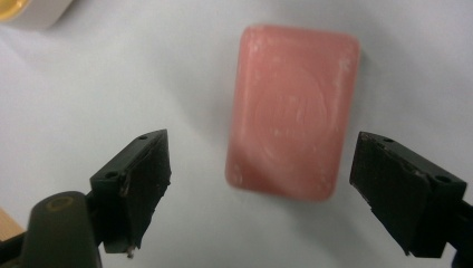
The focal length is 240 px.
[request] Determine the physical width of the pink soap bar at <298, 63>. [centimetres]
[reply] roughly 4.9 centimetres
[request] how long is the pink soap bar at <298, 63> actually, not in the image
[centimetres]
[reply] It comes to about 7.3 centimetres.
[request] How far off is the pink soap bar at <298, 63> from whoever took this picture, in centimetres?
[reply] Somewhere near 10.2 centimetres.
